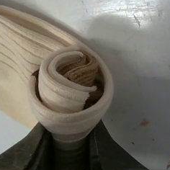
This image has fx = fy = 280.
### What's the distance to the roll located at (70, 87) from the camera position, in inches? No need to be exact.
5 in

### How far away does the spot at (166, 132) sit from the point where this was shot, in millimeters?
135 mm

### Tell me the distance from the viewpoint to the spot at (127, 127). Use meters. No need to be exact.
0.15 m

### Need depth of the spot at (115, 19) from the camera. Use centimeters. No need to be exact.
12 cm

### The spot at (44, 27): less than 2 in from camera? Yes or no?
no

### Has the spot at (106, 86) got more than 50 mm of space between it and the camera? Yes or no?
yes

